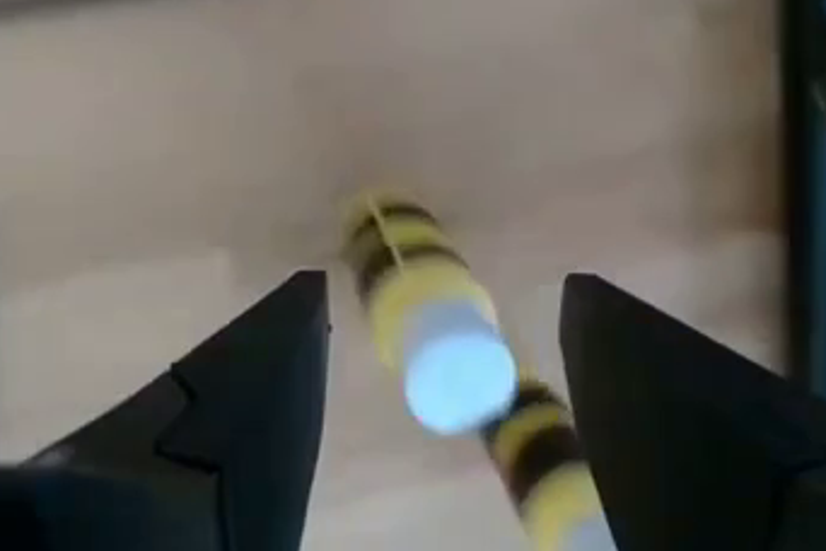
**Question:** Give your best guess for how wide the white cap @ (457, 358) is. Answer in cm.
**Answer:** ~2.6 centimetres

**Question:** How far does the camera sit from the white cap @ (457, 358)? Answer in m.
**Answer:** ~0.186 metres

